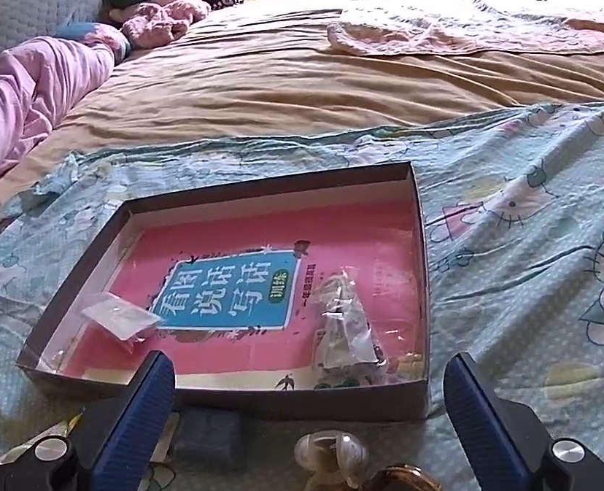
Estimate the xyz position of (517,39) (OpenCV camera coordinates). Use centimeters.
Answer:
(38.0, -36.6, 66.6)

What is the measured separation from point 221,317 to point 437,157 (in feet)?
0.877

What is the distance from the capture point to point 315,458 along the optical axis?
0.206 metres

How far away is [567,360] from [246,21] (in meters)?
1.418

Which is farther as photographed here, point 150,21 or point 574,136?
point 150,21

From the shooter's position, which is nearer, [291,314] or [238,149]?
[291,314]

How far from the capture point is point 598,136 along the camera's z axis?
395 millimetres

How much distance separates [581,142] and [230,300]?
0.373 m

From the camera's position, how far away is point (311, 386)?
0.271m

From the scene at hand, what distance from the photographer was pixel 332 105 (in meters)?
0.619

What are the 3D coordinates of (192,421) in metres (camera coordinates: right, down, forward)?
(-0.065, 0.105, 0.247)

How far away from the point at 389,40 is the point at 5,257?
2.436 feet

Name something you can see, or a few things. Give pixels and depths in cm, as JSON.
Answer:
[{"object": "box", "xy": [411, 400], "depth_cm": 22.6}]

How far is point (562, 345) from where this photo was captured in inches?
9.55

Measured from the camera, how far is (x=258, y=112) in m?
0.666

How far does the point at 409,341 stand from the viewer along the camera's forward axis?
0.917 feet

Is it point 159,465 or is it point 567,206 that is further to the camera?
point 567,206

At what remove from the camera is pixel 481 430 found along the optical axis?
0.294ft
